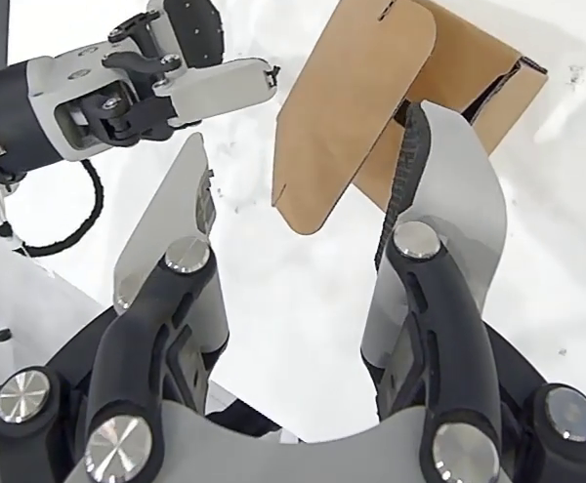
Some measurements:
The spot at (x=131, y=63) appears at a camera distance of 21 cm.
